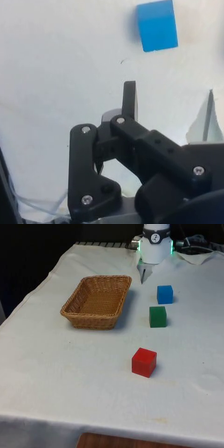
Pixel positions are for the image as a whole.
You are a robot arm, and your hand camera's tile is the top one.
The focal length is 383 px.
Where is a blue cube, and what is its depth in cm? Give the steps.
Location: (157, 24)
Edges: (153, 1), (160, 49)
Size in the image = sqrt((160 - 153)^2 + (49 - 1)^2) = 49 px
Physical size: about 6.7 cm
Depth = focal length * physical size / size in the image = 383 * 6.7 / 49 = 52.4 cm
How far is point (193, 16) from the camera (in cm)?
56.3
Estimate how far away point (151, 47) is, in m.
0.538
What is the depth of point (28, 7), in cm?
54.6
